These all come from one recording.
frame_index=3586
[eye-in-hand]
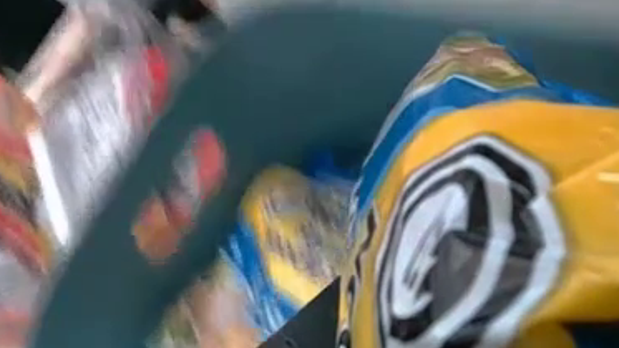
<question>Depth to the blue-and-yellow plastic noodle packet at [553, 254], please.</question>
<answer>Estimated at 4.8 centimeters.</answer>
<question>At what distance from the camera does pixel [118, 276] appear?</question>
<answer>The depth is 25.9 centimeters.</answer>
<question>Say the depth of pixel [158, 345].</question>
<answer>It's roughly 26.6 centimeters from the lens.</answer>
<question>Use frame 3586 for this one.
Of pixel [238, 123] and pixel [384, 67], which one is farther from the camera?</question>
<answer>Pixel [238, 123], I'd say.</answer>
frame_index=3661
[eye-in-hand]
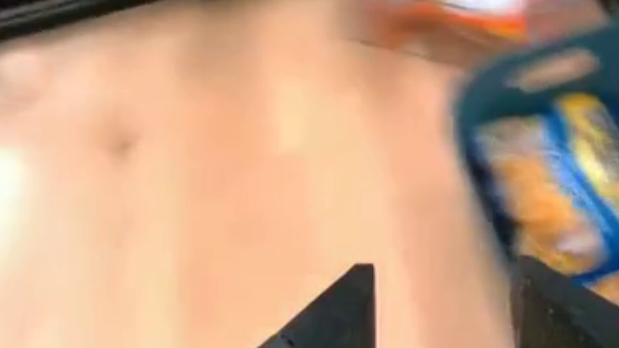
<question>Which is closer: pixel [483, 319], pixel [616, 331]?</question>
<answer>I'd say pixel [616, 331].</answer>
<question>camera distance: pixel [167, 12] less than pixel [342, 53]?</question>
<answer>no</answer>
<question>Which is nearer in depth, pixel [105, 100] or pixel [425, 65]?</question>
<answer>That would be pixel [425, 65].</answer>
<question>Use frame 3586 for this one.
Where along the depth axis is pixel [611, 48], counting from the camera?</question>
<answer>Its depth is about 14.3 centimeters.</answer>
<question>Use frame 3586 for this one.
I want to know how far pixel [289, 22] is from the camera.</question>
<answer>About 23.2 centimeters.</answer>
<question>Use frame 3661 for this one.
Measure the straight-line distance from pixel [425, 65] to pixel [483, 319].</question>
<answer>Estimated: 24.4 centimeters.</answer>
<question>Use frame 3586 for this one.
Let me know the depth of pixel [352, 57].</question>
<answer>23.2 centimeters from the camera.</answer>
